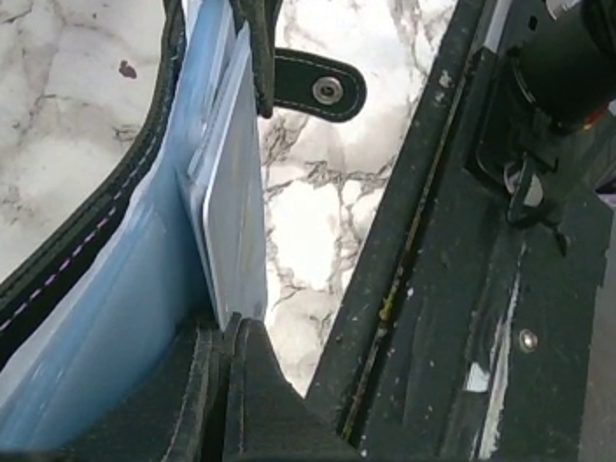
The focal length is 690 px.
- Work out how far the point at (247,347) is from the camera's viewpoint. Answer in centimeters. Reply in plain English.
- Along the camera's viewing axis, the point at (247,347) is 12cm out.
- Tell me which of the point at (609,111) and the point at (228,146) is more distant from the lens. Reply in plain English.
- Of the point at (609,111) and the point at (228,146), the one farther from the camera is the point at (609,111).
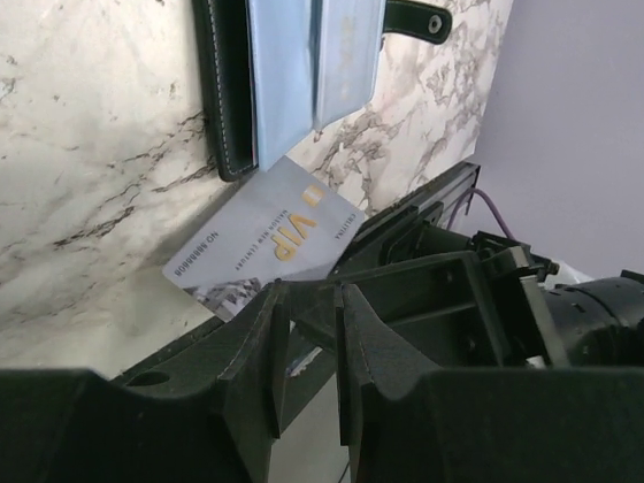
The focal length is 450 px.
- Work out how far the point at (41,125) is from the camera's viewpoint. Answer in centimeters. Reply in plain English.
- Along the camera's viewing axis, the point at (41,125) is 13cm out.
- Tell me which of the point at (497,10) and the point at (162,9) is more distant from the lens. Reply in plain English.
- Of the point at (497,10) and the point at (162,9), the one farther from the camera is the point at (497,10).
